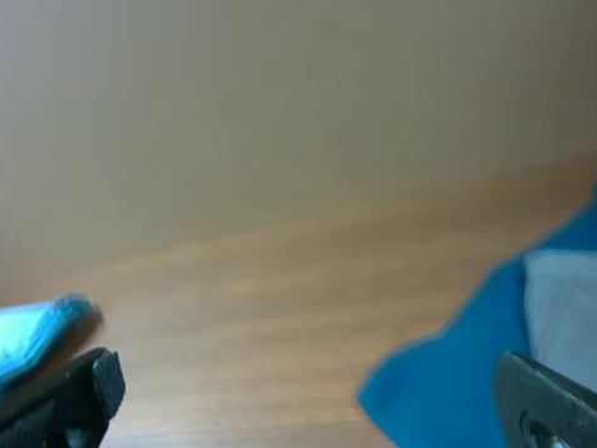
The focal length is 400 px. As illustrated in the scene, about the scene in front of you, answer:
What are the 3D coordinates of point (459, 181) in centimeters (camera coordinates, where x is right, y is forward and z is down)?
(24.6, 60.8, -6.5)

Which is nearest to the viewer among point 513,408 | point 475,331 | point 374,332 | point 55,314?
point 513,408

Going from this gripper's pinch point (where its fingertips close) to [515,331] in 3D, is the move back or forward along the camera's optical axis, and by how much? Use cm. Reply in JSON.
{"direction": "forward", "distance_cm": 24.0}

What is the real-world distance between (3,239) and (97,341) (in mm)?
402

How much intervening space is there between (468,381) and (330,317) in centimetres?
17.0

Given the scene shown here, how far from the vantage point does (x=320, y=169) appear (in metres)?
0.63

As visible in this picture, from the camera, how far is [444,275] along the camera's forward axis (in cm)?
44.7

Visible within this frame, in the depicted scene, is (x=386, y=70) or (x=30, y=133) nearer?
(x=386, y=70)

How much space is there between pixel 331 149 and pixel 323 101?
74mm

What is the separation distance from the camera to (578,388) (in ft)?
0.23

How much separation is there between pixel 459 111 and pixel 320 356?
0.38m

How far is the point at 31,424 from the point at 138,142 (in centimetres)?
63.4

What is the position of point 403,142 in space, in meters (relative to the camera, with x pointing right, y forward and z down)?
(0.154, 0.587, -0.119)

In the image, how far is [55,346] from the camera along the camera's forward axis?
22.60 inches

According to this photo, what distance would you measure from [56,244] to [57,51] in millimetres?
370

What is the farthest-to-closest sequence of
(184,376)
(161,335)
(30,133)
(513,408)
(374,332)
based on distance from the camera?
(30,133), (161,335), (184,376), (374,332), (513,408)

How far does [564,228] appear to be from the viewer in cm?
42.4

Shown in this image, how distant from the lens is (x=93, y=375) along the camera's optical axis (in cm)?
8.6

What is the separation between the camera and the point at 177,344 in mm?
499

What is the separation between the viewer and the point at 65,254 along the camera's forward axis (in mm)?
795

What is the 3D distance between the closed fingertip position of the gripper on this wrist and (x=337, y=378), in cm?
30.1

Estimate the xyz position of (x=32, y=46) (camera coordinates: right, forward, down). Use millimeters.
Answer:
(-384, 587, -257)

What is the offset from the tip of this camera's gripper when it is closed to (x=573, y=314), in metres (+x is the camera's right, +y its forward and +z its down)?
(0.214, 0.214, 0.036)

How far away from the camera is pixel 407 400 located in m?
0.32

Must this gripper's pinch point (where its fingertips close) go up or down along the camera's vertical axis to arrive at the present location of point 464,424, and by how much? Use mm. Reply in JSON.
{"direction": "down", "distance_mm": 109}

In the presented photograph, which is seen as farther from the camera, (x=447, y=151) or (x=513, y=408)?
(x=447, y=151)

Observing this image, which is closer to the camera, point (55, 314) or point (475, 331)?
point (475, 331)
